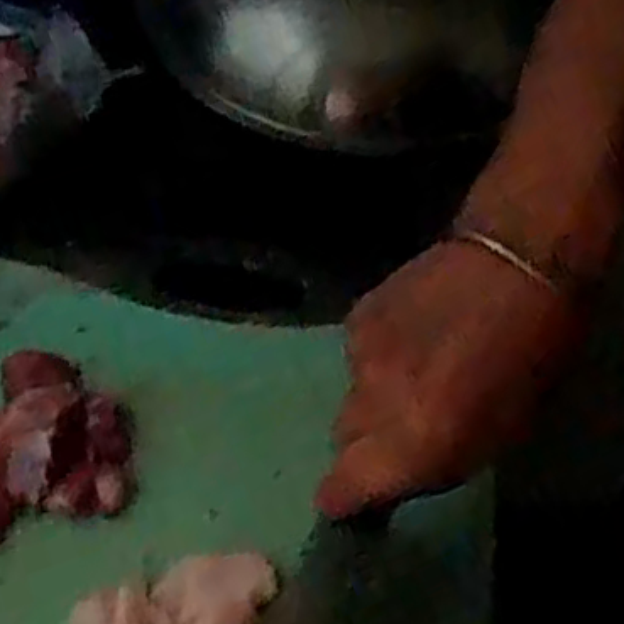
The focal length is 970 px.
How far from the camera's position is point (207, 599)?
1.408ft

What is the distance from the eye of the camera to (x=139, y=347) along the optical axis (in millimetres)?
508

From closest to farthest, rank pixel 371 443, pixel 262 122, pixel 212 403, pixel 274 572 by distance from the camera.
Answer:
pixel 371 443 < pixel 274 572 < pixel 212 403 < pixel 262 122

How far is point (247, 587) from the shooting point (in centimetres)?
43.1

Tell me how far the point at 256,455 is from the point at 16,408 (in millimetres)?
118

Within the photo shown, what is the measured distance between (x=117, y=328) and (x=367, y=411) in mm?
190

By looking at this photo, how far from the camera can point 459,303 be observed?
36.8cm

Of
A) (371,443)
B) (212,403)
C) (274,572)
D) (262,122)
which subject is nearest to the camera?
(371,443)

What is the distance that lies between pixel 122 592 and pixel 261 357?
14.4cm

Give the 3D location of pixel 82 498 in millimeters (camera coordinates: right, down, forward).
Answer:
(-108, 87, 451)

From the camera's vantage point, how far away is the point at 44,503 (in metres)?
0.446

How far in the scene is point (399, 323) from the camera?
37.4 centimetres

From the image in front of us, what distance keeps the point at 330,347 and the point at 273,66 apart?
0.793 feet

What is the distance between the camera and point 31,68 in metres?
0.581

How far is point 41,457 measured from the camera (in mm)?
443

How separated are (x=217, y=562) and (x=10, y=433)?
0.368 ft

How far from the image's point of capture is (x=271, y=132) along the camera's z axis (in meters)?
0.605

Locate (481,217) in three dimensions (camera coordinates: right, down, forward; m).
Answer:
(0.066, -0.037, 0.382)

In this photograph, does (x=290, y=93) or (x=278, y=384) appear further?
(x=290, y=93)

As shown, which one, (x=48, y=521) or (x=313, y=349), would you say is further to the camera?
(x=313, y=349)

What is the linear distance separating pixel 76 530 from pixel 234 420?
3.66 inches

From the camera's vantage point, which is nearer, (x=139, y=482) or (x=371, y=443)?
(x=371, y=443)

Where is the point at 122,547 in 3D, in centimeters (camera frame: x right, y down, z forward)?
(-8.9, 11.1, 45.4)
